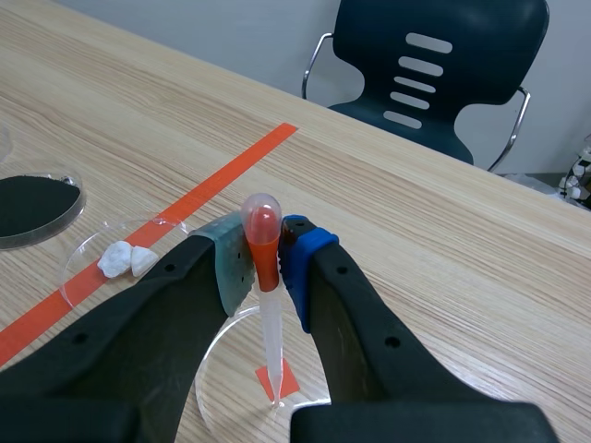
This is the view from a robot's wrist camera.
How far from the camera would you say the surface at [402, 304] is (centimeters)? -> 25.5 centimeters.
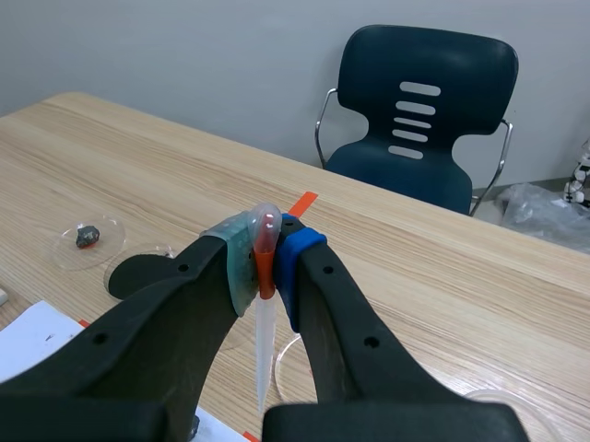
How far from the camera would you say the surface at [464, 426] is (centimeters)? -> 4.0 centimeters.
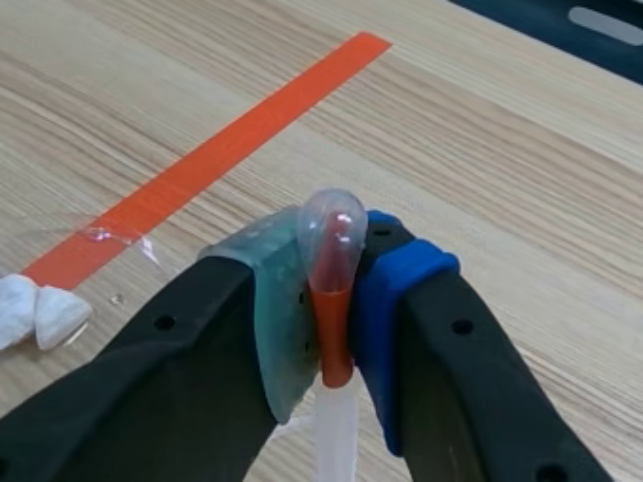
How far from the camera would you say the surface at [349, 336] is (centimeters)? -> 11.2 centimeters.
